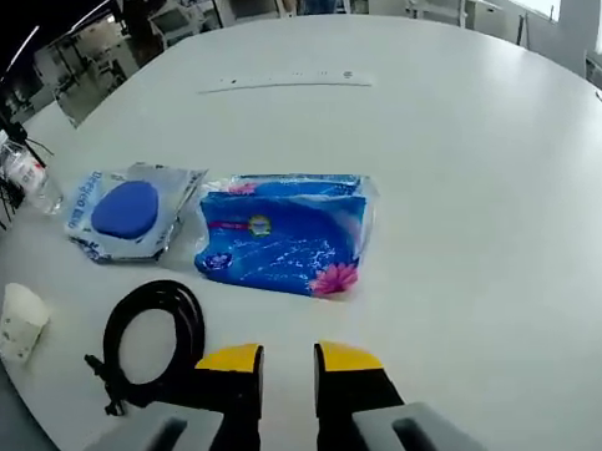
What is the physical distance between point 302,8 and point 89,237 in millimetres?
2740

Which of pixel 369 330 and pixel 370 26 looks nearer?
pixel 369 330

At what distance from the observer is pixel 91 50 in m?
2.661

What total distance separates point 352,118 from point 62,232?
16.79 inches

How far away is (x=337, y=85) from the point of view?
351mm

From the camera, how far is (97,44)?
8.617 feet

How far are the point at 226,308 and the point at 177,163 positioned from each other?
201 mm

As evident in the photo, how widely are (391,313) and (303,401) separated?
3.29 inches

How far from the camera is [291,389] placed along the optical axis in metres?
0.146

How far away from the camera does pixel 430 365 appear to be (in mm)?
142

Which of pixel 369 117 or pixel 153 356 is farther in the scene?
pixel 369 117

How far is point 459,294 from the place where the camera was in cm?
16.6

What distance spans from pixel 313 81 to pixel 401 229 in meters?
0.281

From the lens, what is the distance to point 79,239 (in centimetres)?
23.5

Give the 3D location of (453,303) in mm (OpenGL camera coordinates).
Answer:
(112, -56, -163)

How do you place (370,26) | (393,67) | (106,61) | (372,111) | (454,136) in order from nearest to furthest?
(454,136) → (372,111) → (393,67) → (370,26) → (106,61)

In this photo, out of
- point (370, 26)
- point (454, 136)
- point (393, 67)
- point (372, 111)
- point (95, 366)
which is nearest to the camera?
point (95, 366)

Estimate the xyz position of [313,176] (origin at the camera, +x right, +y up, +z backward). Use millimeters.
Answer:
(11, 44, -233)

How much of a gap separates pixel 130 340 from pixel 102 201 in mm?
188

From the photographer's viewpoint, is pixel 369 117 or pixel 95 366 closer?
pixel 95 366

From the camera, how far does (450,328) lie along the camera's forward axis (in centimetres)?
15.3

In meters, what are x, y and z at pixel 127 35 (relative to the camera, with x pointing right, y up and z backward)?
(-2.402, 2.767, -2.402)

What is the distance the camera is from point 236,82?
403mm
